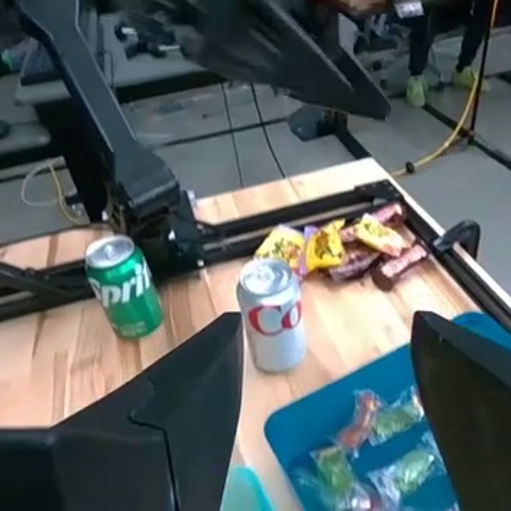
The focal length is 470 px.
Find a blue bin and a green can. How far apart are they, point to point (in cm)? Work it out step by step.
Blue bin: pixel (388, 448), depth ≈ 43.8 cm
Green can: pixel (125, 285), depth ≈ 52.1 cm
Gap in the image plane ≈ 31.1 cm
Depth gap = 52.1 − 43.8 = 8.3 cm
Total distance = √(gap in the image plane² + depth gap²) = √(31.1² + 8.3²) = 32.2 cm
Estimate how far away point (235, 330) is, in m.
0.09
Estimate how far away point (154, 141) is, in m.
2.94
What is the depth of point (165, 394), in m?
0.07
